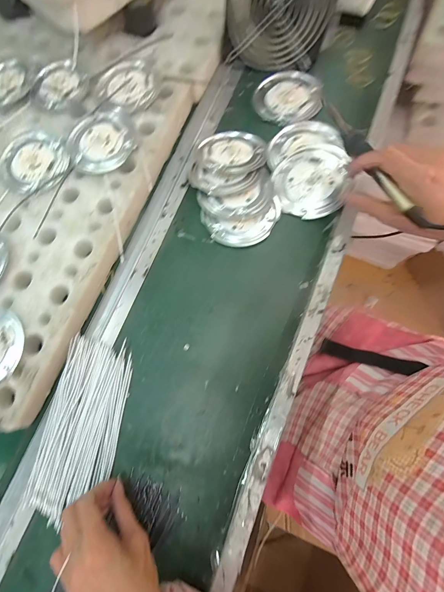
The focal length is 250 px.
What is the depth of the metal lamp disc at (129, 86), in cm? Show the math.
Edges: (94, 88), (158, 88)
True size ≈ 10.0 cm
Apparent size = 158 − 94 = 64 px
Depth = focal length × true size ÷ apparent size = 250 × 10.0 ÷ 64 = 39.1 cm
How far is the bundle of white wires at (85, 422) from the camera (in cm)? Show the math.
Edges: (110, 346), (56, 532)
True size ≈ 23.6 cm
Apparent size = √((110 − 56)² + (532 − 346)²) = 194 px
Depth = focal length × true size ÷ apparent size = 250 × 23.6 ÷ 194 = 30.4 cm
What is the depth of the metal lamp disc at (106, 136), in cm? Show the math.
Edges: (70, 158), (133, 126)
True size ≈ 10.4 cm
Apparent size = √((133 − 70)² + (158 − 126)²) = 71 px
Depth = focal length × true size ÷ apparent size = 250 × 10.4 ÷ 71 = 36.6 cm
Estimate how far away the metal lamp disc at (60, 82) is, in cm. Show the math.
Edges: (33, 85), (88, 85)
True size ≈ 8.7 cm
Apparent size = 88 − 33 = 55 px
Depth = focal length × true size ÷ apparent size = 250 × 8.7 ÷ 55 = 39.5 cm
